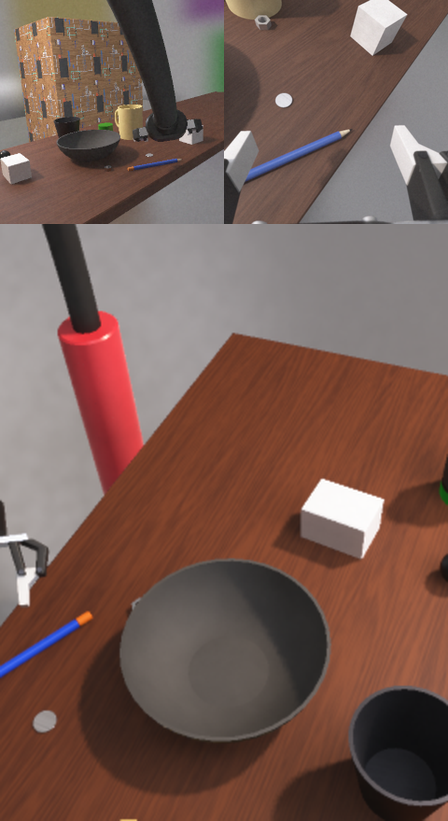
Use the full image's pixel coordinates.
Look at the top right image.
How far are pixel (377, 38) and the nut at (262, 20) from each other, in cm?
17.6 cm

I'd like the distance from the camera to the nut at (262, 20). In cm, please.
26.0 cm

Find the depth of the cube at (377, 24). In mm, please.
230 mm

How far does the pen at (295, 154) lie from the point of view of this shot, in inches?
7.1 in

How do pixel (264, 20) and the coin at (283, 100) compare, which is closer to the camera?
the coin at (283, 100)

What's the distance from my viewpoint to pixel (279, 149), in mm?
188 mm

